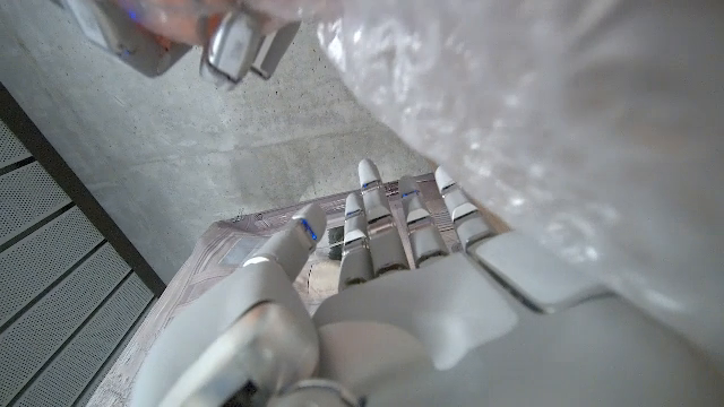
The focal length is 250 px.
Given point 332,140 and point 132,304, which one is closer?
point 332,140

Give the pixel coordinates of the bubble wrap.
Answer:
[543, 124]

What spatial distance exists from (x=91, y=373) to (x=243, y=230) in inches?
35.97

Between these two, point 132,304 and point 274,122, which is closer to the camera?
point 274,122

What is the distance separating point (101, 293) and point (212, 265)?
35.12 inches

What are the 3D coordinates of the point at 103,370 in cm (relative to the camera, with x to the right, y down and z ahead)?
(-112.2, 65.3, 111.6)

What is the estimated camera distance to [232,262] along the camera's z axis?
0.72 metres

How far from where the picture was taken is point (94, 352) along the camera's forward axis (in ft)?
3.59

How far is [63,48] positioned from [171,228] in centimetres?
73.4

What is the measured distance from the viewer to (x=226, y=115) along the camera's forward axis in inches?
39.50

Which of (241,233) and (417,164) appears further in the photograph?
(417,164)

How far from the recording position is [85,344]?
1.07m

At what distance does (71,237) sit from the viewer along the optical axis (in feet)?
3.53

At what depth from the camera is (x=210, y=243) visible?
2.712 feet

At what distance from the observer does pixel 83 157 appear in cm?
108.6

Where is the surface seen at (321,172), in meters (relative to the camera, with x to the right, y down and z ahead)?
(-0.156, -0.155, 1.124)

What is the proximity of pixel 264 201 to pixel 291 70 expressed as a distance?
21.68 inches

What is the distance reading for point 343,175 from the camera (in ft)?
3.71
